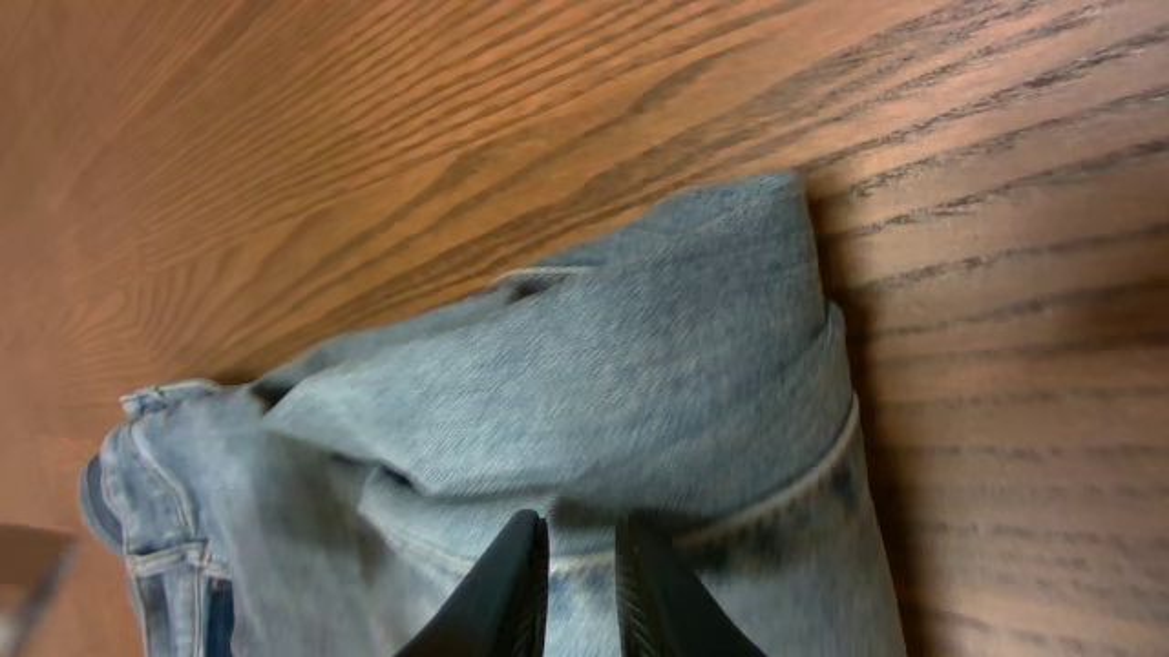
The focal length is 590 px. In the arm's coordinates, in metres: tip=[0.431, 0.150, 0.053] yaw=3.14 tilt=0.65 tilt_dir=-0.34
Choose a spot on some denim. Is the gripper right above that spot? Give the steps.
Denim: pixel (603, 365)
Spot straight below the gripper: (654, 482)
Error right in the picture ≈ -0.011 m
Error up in the picture ≈ 0.022 m
Picture right, in the arm's axes = (cos(yaw), sin(yaw)) = (cos(3.14), sin(3.14)) = (-1.000, 0.002)
Picture up, in the arm's axes = (-sin(yaw), cos(yaw)) = (-0.002, -1.000)
Move = error right × picture right + error up × picture up = -0.011 × (-1.000, 0.002) + 0.022 × (-0.002, -1.000) = (0.011, -0.022) m
Goal = tip + move = (0.431, 0.150) + (0.011, -0.022) = (0.442, 0.128) m
Length of the move = √(0.011² + (-0.022)²) = 0.025 m
Lined up (within 0.02 m)? 0.025 ≥ 0.02, so no
